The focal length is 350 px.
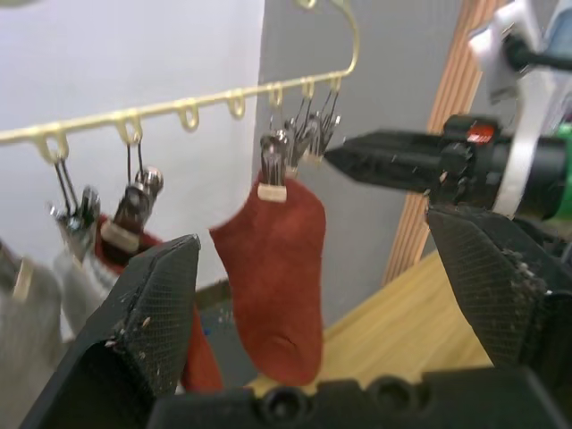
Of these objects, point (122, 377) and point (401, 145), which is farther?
point (401, 145)

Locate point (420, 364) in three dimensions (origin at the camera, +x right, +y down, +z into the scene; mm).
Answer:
(155, 182, 421)

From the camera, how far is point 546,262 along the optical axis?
67 millimetres

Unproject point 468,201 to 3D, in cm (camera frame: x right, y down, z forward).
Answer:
(10.0, -0.6, 19.8)

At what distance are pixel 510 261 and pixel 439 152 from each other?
143mm

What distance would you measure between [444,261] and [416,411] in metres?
0.059

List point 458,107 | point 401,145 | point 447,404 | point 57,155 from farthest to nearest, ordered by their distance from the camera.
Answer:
point 458,107 > point 401,145 > point 57,155 > point 447,404

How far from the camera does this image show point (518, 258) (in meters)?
0.069

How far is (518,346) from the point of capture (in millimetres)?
67

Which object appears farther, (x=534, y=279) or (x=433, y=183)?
(x=433, y=183)

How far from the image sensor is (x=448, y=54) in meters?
0.434

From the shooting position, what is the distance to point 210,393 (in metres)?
0.058

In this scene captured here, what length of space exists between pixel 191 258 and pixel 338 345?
36.1 centimetres

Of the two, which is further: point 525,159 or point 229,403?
point 525,159

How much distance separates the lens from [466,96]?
0.442 metres

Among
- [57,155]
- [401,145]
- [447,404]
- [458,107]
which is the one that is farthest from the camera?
[458,107]

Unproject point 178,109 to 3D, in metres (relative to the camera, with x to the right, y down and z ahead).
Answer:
(-0.055, -0.050, 0.173)

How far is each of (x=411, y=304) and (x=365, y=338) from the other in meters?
0.110

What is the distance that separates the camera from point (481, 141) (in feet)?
0.638

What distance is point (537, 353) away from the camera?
0.210 feet

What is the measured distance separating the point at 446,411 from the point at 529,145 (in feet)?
0.584

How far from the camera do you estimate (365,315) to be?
0.478 m

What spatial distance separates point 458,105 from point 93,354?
487 millimetres
